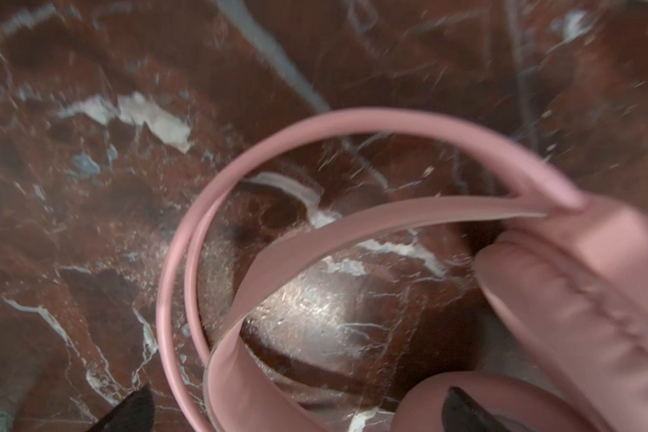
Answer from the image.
Q1. how to center the jaws on the pink headset? left or right, up or down, how much
A1. Getting the TCP in line with the pink headset takes 0.101m to the right and 0.035m up.

Q2. Along the approach axis only, how far from the fingertips to the pink headset?
A2. Measured along the approach axis, the fingertips are short of the pink headset by 0.018m.

